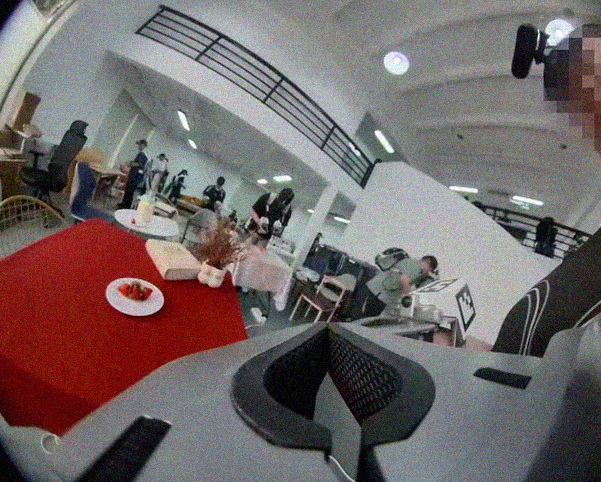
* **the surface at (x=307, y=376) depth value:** 0.08 m.
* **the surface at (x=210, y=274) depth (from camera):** 0.58 m.
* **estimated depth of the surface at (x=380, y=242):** 3.26 m.
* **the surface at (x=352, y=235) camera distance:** 3.89 m.
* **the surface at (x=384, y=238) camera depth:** 3.20 m.
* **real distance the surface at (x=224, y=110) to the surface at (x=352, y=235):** 3.67 m.
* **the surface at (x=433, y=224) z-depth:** 2.50 m.
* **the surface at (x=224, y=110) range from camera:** 2.36 m.
